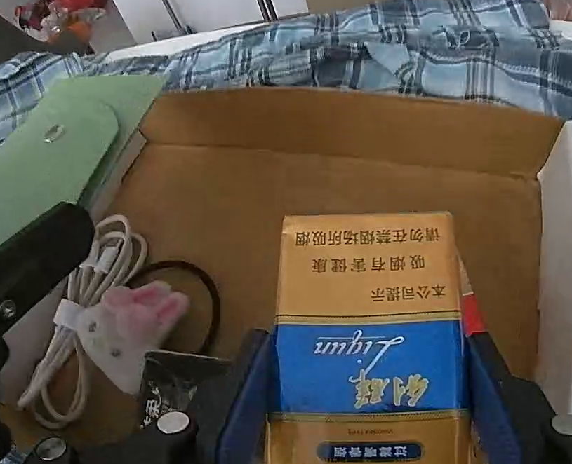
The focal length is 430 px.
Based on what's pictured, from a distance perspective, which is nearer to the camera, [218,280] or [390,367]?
[390,367]

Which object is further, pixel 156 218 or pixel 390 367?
pixel 156 218

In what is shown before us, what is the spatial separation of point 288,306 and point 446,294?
0.044 meters

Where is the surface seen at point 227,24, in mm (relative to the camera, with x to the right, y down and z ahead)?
(-267, -842, 1622)

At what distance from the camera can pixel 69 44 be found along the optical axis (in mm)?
1137

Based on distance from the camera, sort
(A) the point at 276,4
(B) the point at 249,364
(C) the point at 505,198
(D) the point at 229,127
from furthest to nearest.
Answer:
(A) the point at 276,4 → (D) the point at 229,127 → (C) the point at 505,198 → (B) the point at 249,364

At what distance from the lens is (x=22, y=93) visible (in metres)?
0.340

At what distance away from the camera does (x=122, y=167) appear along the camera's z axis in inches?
9.73

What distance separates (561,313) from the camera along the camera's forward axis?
0.117 metres

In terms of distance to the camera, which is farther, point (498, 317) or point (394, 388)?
point (498, 317)

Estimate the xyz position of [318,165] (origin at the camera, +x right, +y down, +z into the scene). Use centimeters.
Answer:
(1.6, -3.3, 21.0)

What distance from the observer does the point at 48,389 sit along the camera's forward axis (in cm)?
18.8

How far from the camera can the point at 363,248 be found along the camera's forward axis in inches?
4.79

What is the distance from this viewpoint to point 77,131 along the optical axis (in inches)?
5.72

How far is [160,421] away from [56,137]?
11.7 cm

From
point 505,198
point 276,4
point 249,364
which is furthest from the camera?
point 276,4

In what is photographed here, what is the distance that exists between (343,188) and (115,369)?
0.130 meters

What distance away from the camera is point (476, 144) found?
170 mm

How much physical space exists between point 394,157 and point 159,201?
127 millimetres

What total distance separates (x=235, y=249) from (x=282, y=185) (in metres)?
0.039

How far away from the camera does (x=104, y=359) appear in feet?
0.544

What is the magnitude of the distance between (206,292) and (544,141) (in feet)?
0.527

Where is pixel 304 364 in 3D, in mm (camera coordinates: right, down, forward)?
(4, 35, 111)
